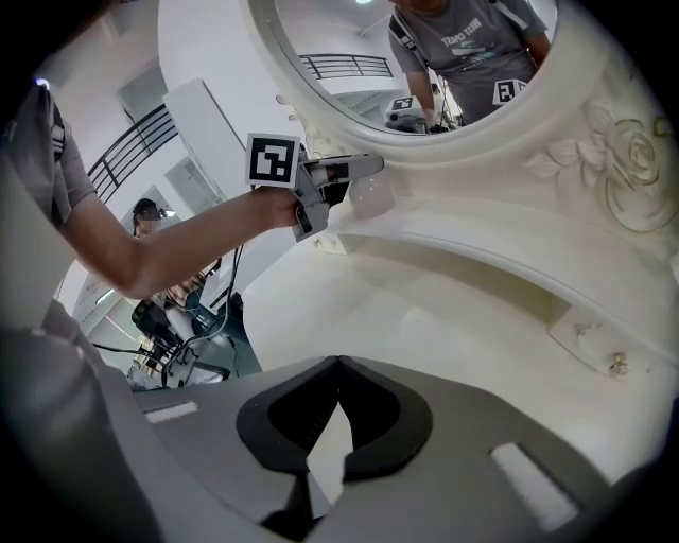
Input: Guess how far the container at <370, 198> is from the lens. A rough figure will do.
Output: 27 centimeters
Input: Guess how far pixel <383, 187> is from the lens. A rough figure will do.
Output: 27 centimeters
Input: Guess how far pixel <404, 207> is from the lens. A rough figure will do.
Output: 25 centimeters
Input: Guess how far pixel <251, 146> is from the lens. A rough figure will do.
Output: 15 centimeters
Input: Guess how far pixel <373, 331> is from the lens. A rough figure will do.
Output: 22 centimeters
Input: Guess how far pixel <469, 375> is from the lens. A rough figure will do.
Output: 13 centimeters
